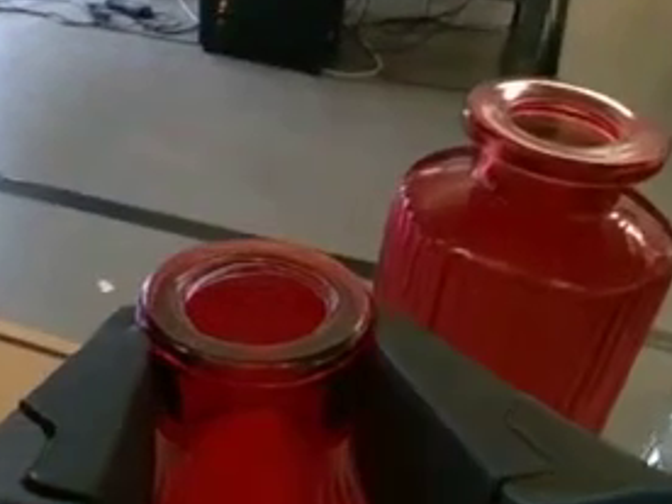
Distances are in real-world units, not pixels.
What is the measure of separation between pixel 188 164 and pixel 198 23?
1.045m

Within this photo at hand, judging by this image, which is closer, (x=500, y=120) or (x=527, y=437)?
(x=527, y=437)

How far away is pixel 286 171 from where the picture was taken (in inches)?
86.76

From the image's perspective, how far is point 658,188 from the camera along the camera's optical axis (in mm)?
2422

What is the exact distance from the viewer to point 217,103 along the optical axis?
98.07 inches

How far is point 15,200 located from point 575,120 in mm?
1944

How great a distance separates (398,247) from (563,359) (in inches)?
1.39

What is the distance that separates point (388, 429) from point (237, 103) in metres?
2.492

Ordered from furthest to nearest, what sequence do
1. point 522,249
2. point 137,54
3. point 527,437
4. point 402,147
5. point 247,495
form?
point 137,54, point 402,147, point 522,249, point 247,495, point 527,437

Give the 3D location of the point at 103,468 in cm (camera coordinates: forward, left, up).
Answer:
(6.2, 1.9, -1.8)

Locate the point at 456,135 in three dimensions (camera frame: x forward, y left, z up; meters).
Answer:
(2.525, -0.354, 0.361)

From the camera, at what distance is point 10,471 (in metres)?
0.060

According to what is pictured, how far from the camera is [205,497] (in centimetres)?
9.8

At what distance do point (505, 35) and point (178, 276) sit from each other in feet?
11.052

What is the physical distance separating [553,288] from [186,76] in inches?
102.41

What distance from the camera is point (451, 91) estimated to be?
278.0 centimetres

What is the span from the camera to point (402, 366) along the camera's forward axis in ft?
0.284

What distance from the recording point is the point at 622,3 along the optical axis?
151.12 inches

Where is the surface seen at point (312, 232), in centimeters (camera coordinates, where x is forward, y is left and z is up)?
(197.8, 6.4, 4.9)

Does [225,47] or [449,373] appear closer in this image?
[449,373]

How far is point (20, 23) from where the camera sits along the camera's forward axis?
282.9 centimetres

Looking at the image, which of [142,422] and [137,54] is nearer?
[142,422]

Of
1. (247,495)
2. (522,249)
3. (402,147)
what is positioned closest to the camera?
(247,495)
